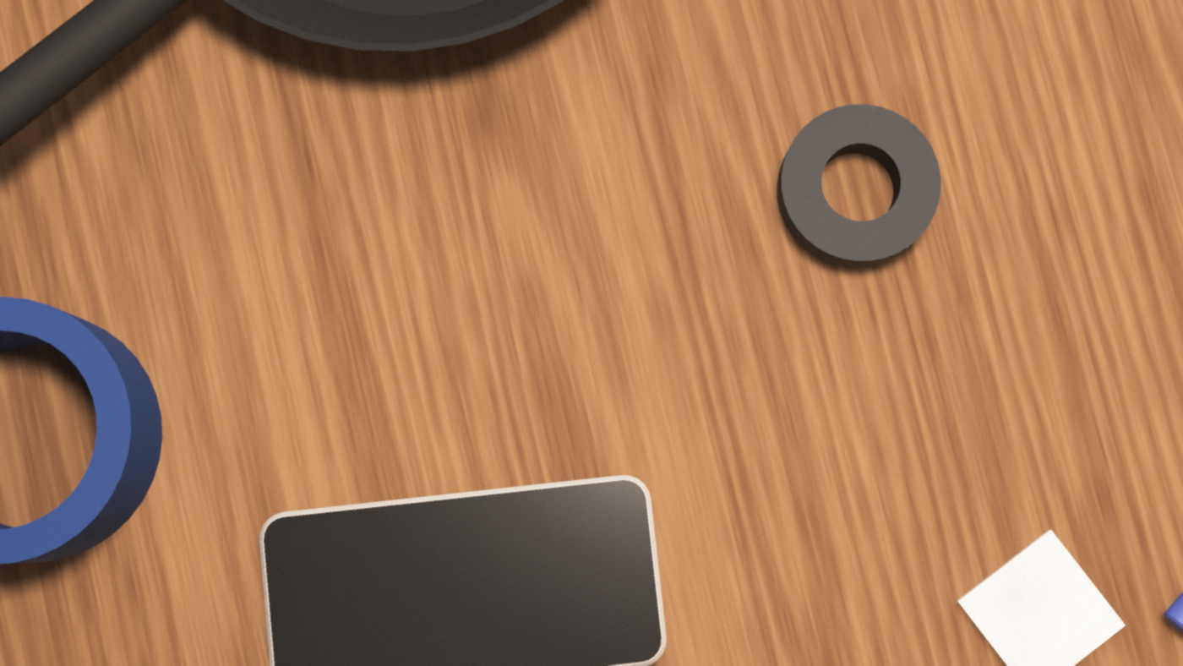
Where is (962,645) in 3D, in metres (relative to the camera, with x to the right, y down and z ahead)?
(0.149, 0.126, 0.702)

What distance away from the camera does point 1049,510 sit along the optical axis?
708 mm

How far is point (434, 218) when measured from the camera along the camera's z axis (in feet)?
2.374

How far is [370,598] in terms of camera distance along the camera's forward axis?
0.698 meters

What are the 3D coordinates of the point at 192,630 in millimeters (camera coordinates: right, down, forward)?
(-161, 120, 705)

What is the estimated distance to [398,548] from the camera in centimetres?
70.0

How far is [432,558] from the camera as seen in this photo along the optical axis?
0.700 m

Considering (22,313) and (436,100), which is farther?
(436,100)

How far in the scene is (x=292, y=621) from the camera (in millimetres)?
697

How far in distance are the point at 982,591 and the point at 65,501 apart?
1.183 ft

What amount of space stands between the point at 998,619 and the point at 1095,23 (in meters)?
0.251

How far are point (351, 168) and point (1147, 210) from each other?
0.330m

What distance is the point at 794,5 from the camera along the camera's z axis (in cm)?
73.3

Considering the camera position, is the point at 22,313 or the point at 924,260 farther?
the point at 924,260

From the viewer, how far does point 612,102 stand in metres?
0.729

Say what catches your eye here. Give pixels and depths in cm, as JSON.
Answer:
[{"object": "phone", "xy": [469, 579], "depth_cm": 69.8}]

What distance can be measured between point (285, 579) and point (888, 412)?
0.253m
